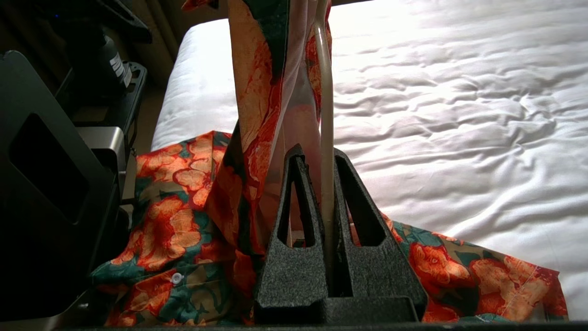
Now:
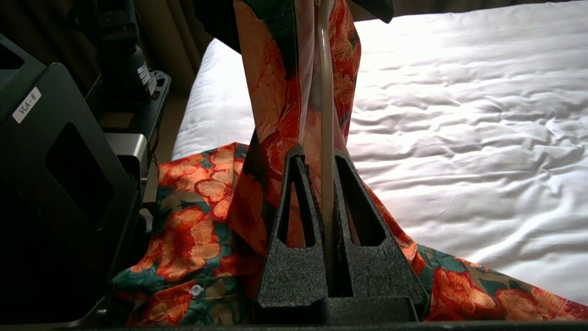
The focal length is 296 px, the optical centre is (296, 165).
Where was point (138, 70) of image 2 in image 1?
[111, 61]
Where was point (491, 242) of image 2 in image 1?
[467, 216]
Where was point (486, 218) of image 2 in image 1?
[463, 193]
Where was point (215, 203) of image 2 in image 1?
[194, 192]
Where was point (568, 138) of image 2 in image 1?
[541, 112]
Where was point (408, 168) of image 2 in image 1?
[386, 148]
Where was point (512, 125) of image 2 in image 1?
[488, 102]
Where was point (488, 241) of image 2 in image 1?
[464, 215]
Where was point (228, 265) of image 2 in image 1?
[209, 252]
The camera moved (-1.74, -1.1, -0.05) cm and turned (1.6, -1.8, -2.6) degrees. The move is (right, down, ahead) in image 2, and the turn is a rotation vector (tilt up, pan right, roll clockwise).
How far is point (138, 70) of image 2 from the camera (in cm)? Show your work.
Match in image 1: (111, 61)
Lens distortion: small
With the camera's turn undone = (111, 61) rotated by (-1.6, 1.8, 2.6) degrees = (130, 64)
Parallax in x = 130 - 138 = -8 px, too small to triangulate
Depth: about 58.5 cm
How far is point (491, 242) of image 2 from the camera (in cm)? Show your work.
Match in image 1: (467, 216)
Lens distortion: small
With the camera's turn undone = (467, 216) rotated by (-1.6, 1.8, 2.6) degrees = (478, 234)
Parallax in x = 478 - 491 = -13 px
Pixels from centre = 478 - 296 = 182 px
Depth = (focal length * move right - pixels from centre * move ahead) / parallax = (296 * (-1.74) - 182 * (-0.05)) / (-13) = (-515.04 - (-9.1)) / (-13) = -505.94 / (-13) = 38.9 cm
